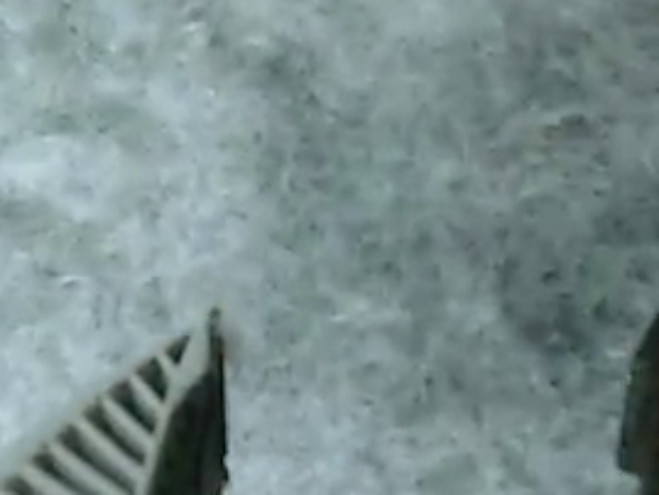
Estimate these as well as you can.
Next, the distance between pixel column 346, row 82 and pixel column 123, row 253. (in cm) It's about 3.6 centimeters.
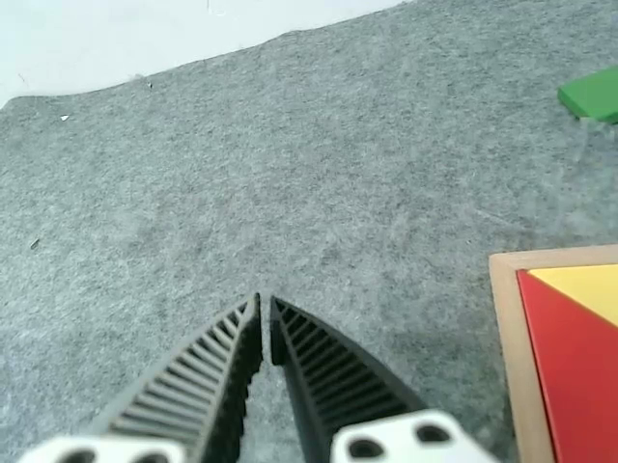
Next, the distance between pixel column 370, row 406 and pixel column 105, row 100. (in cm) It's about 41.1 centimeters.
